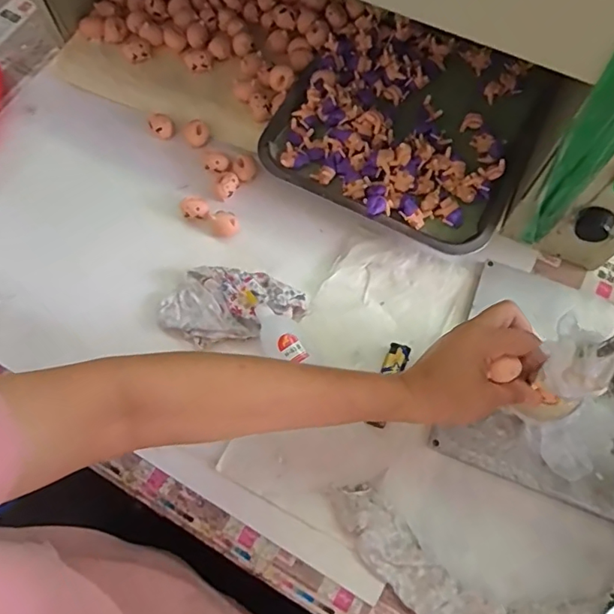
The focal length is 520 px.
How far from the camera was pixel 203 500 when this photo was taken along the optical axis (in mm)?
464

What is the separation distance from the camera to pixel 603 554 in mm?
447

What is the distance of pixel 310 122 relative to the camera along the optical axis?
0.574m

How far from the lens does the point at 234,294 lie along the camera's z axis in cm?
51.7

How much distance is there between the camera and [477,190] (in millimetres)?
543

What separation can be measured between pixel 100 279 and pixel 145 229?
0.226ft

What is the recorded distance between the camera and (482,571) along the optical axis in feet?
1.469

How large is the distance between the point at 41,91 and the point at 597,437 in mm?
696

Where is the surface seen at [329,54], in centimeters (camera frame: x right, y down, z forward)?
(2.5, -28.8, 59.7)

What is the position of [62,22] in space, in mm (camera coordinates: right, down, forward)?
(-299, -349, 641)

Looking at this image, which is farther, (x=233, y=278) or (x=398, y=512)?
(x=233, y=278)

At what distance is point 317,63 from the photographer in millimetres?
595

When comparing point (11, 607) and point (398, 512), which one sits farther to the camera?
point (398, 512)

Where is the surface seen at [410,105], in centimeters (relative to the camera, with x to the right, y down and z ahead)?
(11.7, -22.9, 59.3)

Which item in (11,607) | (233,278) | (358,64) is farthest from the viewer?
(358,64)

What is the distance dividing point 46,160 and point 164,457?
353 mm

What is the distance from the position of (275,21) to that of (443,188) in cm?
28.9

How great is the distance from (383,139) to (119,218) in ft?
0.961

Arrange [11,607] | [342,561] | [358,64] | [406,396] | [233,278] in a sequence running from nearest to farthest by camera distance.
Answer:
[11,607], [406,396], [342,561], [233,278], [358,64]

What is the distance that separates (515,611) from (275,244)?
396 millimetres

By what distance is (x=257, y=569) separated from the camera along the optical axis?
0.448m

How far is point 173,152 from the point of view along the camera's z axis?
1.931 ft

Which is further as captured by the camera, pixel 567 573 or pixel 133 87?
pixel 133 87
